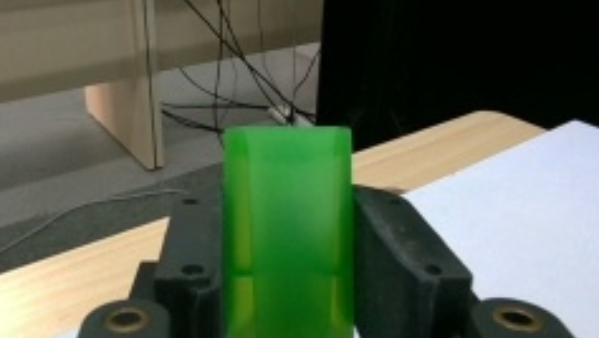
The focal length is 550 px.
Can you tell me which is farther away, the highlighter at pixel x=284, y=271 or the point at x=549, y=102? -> the point at x=549, y=102
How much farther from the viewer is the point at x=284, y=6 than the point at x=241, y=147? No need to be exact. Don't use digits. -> six feet
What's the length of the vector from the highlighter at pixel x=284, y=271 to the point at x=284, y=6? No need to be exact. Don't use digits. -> six feet
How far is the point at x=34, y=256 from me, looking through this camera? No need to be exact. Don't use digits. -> five feet
